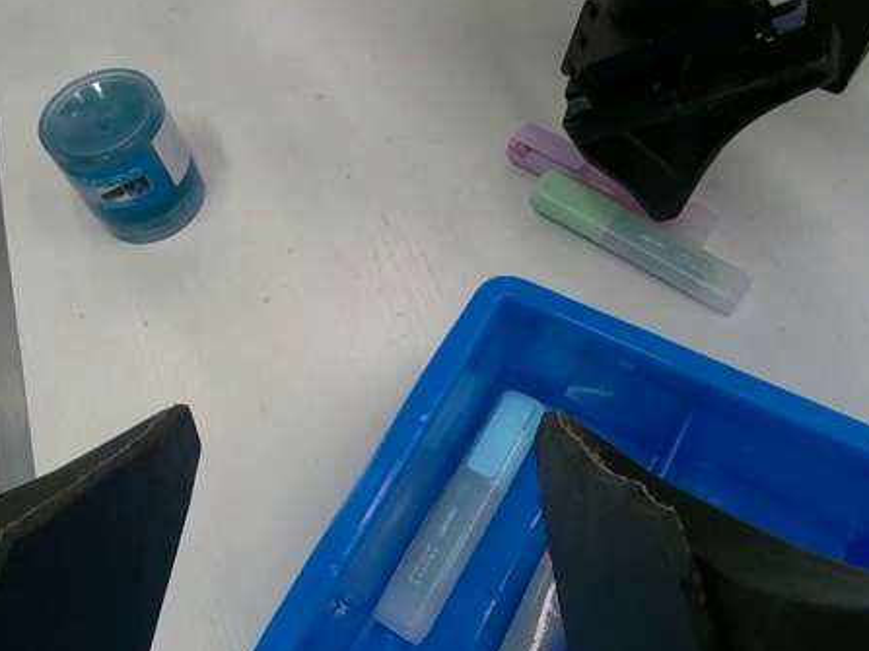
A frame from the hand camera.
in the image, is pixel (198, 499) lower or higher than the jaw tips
In the image, pixel (198, 499) appears lower than the jaw tips.
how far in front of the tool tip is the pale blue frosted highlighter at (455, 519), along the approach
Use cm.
The pale blue frosted highlighter at (455, 519): 6.5 cm.
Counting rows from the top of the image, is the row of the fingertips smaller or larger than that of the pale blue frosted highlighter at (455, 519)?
The row number is smaller for the fingertips.
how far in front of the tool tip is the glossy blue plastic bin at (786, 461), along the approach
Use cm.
The glossy blue plastic bin at (786, 461): 6.4 cm.
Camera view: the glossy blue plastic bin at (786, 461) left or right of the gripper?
My answer: right.
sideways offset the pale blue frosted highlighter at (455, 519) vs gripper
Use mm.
31 mm right.
